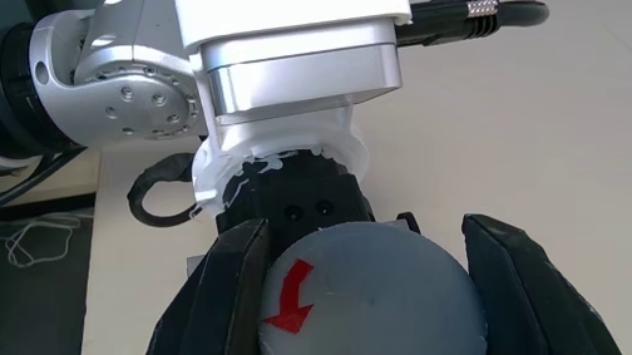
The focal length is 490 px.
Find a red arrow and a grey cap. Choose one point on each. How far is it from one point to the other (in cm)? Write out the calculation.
Red arrow: at (289, 295), depth ≈ 10.3 cm
Grey cap: at (373, 312), depth ≈ 10.1 cm
Offset across the image ≈ 1.8 cm
Depth offset = 10.3 - 10.1 = 0.2 cm
Distance = sqrt(offset across the image^2 + depth offset^2) = sqrt(1.8^2 + 0.2^2) = 1.8 cm
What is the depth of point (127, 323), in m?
0.343
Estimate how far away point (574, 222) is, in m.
0.416
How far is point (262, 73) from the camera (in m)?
0.133
